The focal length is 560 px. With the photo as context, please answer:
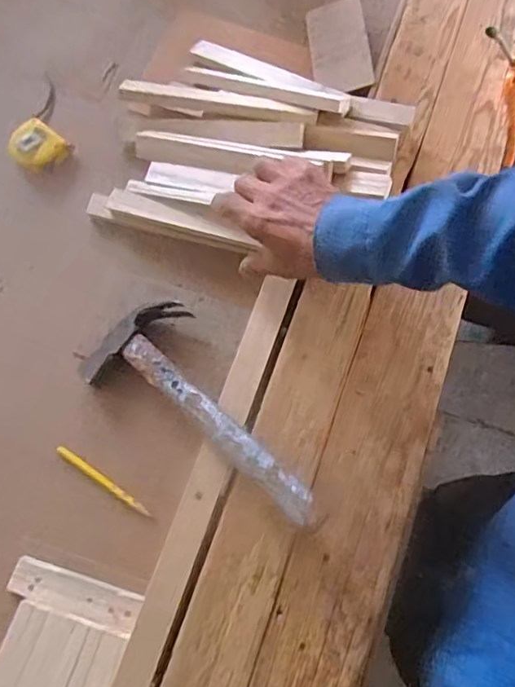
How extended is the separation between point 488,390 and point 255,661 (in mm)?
1005

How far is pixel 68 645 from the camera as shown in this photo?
0.539 meters

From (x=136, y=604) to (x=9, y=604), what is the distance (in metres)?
0.118

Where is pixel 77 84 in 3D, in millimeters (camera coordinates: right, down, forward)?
(-207, -312, 691)

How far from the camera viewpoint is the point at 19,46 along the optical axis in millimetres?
713

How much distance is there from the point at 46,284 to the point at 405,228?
40.7 cm

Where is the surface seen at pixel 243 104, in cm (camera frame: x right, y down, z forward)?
(-0.9, -26.1, 60.4)

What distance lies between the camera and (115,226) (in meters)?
0.651

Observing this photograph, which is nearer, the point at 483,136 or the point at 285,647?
the point at 285,647

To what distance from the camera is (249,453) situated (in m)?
0.513

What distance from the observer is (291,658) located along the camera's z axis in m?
0.512

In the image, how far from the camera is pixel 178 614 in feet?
1.711

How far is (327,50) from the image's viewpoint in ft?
2.195

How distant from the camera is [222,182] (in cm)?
58.8

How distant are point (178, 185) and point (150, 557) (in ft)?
1.237

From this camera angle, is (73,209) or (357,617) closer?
(357,617)

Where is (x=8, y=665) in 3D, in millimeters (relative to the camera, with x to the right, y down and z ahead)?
(-211, 280, 534)

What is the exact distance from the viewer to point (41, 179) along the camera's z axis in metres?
0.668

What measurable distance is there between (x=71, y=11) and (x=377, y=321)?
550 millimetres

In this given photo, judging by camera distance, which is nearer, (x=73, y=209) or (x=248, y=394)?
(x=248, y=394)

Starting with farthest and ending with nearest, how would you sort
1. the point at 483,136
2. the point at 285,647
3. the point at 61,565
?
1. the point at 483,136
2. the point at 61,565
3. the point at 285,647

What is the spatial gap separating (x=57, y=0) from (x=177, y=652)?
2.480 feet

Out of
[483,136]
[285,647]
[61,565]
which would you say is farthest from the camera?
[483,136]
